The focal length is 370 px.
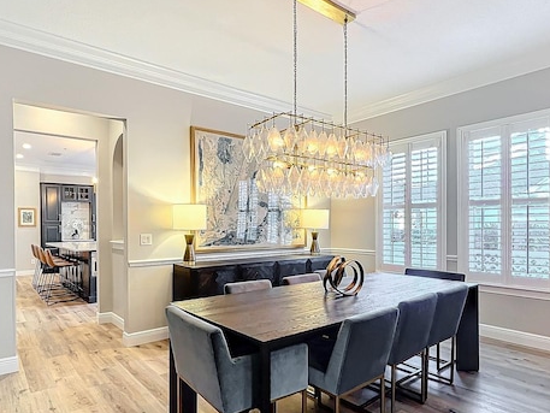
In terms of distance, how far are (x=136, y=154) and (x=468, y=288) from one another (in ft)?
11.3

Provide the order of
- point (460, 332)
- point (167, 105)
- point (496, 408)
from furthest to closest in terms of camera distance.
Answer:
point (167, 105)
point (460, 332)
point (496, 408)

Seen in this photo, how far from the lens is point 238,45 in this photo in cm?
361

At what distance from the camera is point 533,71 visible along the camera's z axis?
161 inches

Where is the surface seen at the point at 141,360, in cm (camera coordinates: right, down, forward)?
(-131, 151, 352)

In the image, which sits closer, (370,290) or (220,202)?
(370,290)

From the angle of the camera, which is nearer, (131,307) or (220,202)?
(131,307)

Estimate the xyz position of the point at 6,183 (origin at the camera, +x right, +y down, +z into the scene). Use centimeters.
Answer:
(-237, -20, 319)

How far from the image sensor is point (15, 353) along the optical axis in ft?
10.4

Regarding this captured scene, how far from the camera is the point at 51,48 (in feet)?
11.2

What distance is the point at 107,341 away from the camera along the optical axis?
159 inches

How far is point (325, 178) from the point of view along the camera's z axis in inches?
125

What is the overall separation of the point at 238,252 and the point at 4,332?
2.66 meters

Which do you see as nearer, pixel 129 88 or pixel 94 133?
pixel 129 88

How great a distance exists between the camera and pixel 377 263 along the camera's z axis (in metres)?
5.42

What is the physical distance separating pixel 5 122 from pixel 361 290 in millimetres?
3397

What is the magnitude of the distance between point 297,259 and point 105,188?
2742mm

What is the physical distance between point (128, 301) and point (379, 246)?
346cm

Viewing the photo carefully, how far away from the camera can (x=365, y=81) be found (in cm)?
463

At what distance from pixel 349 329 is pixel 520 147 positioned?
3.38 m

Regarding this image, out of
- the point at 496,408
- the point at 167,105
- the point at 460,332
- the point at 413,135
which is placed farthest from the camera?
the point at 413,135

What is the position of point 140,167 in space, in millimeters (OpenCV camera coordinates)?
(-1485, -417, 4049)

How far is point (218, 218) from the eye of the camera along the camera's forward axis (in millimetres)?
4689
